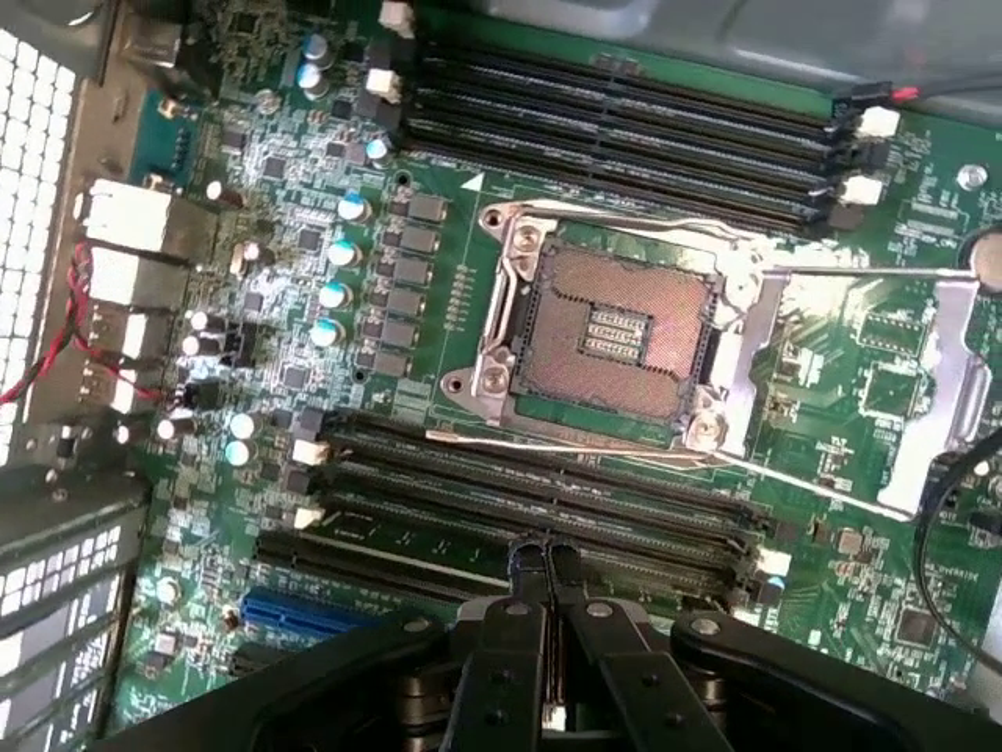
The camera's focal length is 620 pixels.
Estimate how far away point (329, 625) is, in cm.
20.2
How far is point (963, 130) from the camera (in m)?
0.192
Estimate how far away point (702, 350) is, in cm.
19.8
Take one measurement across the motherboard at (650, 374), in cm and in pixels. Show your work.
Physical span ~ 23.5 cm
Edges: (170, 363), (990, 382)
Apparent span = sqrt((990 - 170)**2 + (382 - 363)**2) = 820 px
